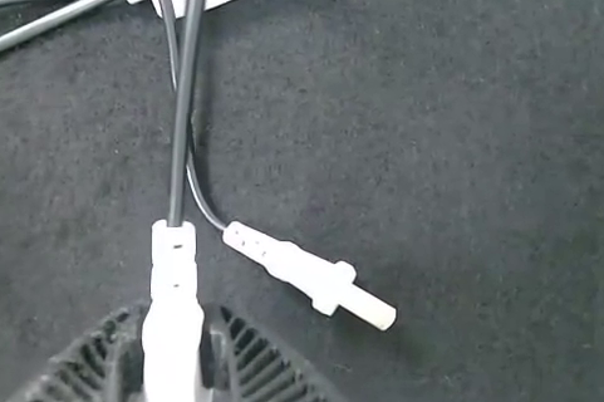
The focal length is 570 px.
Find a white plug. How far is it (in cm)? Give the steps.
Position in the image: (328, 282)
Opposite edges: (241, 253), (394, 310)
Size in the image = √((394 - 241)² + (310 - 253)²) = 163 px
Physical size ≈ 4.7 cm
Depth = focal length · physical size / size in the image = 570 · 4.7 / 163 = 16.4 cm
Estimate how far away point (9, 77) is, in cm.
18.8
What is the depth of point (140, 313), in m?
0.124
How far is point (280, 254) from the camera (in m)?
0.161
